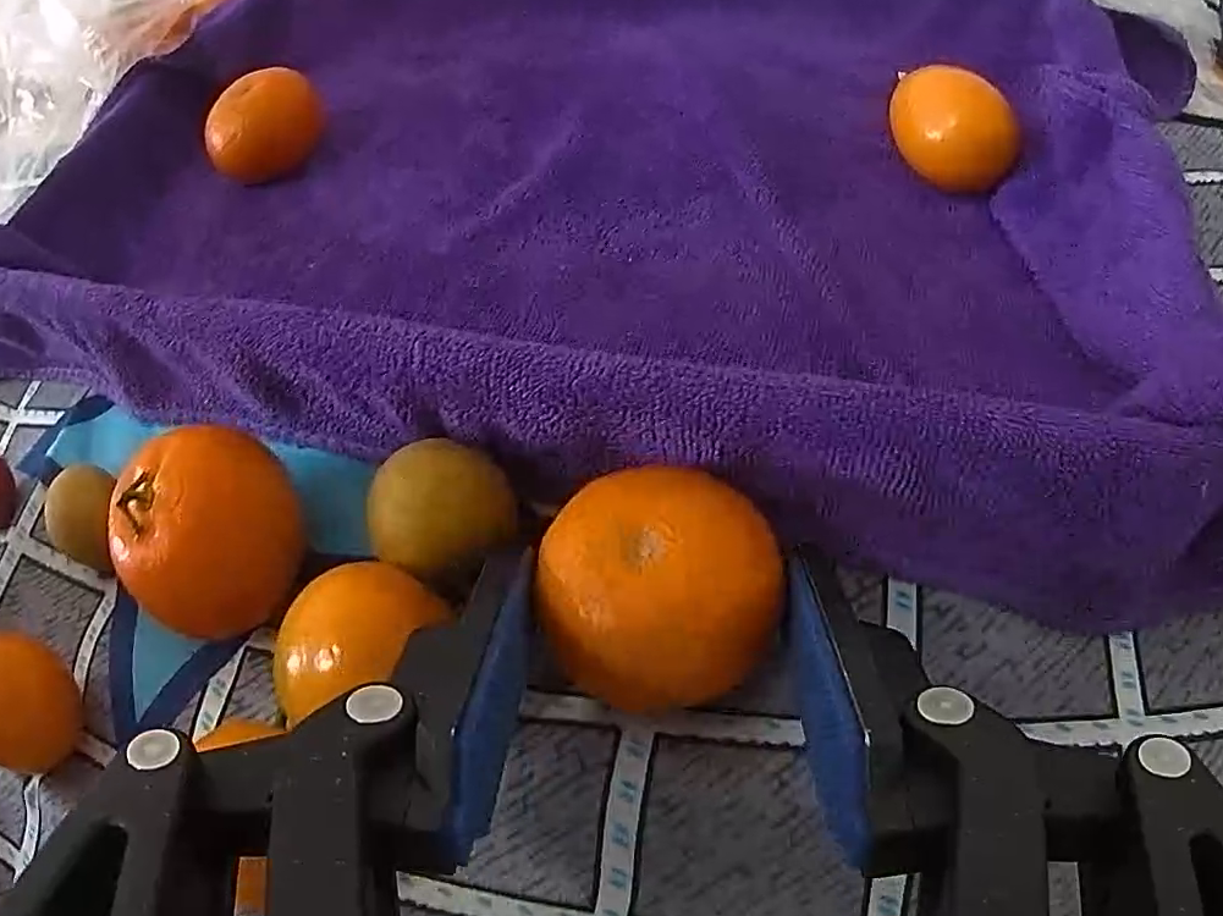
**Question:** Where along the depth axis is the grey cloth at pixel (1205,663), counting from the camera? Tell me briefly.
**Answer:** 4.1 inches from the camera.

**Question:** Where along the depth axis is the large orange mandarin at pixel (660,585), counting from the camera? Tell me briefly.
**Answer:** 3.9 inches from the camera.

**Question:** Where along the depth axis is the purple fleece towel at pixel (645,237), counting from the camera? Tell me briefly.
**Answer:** 7.1 inches from the camera.

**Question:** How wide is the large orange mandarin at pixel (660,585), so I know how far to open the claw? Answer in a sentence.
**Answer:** I'd put it at 1.4 inches.

